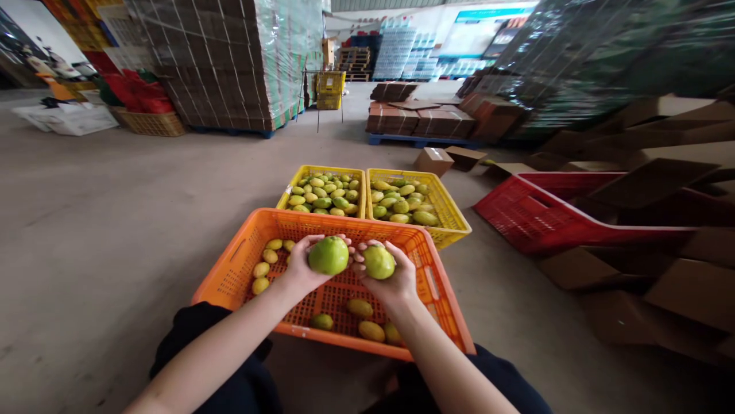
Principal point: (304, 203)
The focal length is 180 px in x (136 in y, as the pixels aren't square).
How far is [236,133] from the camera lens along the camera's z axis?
6.683 ft

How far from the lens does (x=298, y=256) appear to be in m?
0.286

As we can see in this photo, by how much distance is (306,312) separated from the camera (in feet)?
2.109

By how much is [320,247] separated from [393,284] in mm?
126

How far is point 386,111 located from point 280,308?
6.948 feet

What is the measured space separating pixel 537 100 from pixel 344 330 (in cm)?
266.6

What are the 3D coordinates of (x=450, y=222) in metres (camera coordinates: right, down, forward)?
(0.618, 0.108, 0.770)

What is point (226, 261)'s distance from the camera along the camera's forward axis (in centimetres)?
52.5

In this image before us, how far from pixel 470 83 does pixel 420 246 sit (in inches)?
166.44

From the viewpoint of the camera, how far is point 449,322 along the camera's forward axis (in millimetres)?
417

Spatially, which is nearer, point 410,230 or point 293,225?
point 410,230

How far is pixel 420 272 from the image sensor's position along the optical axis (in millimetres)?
562

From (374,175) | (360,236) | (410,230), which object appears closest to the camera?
(410,230)

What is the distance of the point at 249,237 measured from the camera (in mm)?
638

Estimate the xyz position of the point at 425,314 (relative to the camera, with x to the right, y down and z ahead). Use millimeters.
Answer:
(161, 197, 242)

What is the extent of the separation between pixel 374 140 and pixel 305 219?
5.511ft

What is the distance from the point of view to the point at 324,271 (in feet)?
0.865

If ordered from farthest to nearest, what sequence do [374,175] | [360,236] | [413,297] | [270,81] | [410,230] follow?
[270,81] → [374,175] → [360,236] → [410,230] → [413,297]

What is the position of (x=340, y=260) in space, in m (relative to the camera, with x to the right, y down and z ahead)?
(0.053, 0.112, 0.267)

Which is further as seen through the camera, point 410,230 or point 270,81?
point 270,81

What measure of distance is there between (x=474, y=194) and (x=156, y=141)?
3254 mm

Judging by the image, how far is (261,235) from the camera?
76.1 centimetres

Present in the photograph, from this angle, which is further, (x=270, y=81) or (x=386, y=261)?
(x=270, y=81)
